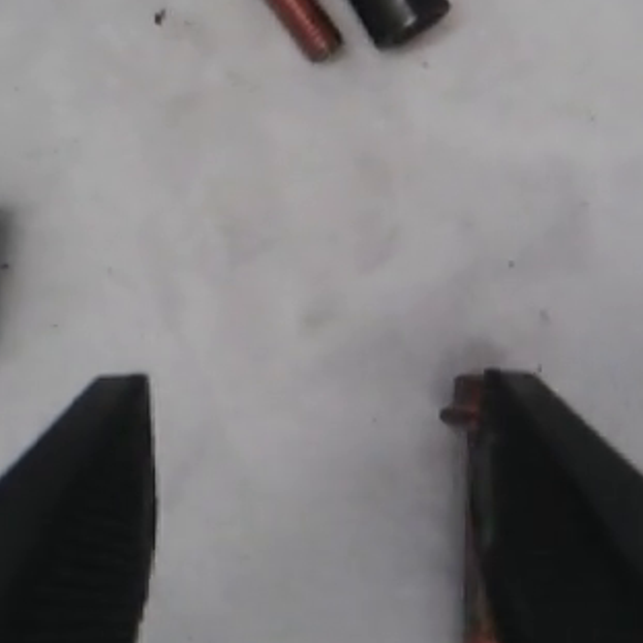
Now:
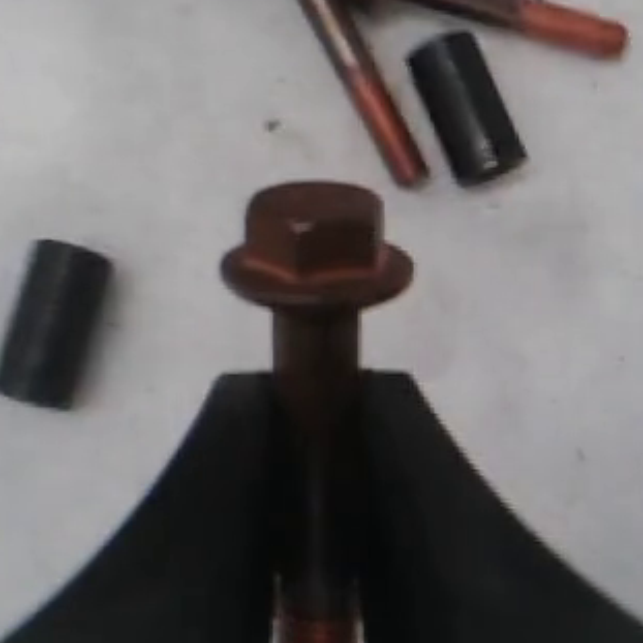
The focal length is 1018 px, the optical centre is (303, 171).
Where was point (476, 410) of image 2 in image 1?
[429, 290]
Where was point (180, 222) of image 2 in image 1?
[75, 144]
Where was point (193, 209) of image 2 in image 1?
[87, 128]
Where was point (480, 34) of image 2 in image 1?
out of view
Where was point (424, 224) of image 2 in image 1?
[345, 99]
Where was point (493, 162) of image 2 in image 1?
[413, 17]
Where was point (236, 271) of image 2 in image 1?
moved
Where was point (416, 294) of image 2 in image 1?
[347, 177]
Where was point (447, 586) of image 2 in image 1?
on the gripper
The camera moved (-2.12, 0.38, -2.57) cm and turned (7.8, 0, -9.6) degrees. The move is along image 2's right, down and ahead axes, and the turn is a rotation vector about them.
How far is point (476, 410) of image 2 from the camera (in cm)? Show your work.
Same point in image 1: (429, 290)
Lens distortion: small
Corrected for the turn = (429, 290) rotated by (-7.8, 0, 9.6) degrees = (398, 453)
Parallax in x = 398 - 476 = -78 px
Pixels from centre = 398 - 303 = 95 px
Depth = (focal length × move right - pixels from centre × move ahead) / parallax = (1018 × (-2.12) - 95 × (-2.57)) / (-78) = (-2158.16 - (-244.15)) / (-78) = -1914.01 / (-78) = 24.5 cm
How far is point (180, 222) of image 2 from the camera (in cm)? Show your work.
Same point in image 1: (75, 144)
Lens distortion: small
Corrected for the turn = (75, 144) rotated by (-7.8, 0, 9.6) degrees = (70, 244)
Parallax in x = 70 - 180 = -110 px
Pixels from centre = 70 - 303 = -233 px
Depth = (focal length × move right - pixels from centre × move ahead) / parallax = (1018 × (-2.12) - (-233) × (-2.57)) / (-110) = (-2158.16 - 598.81) / (-110) = -2756.97 / (-110) = 25.1 cm
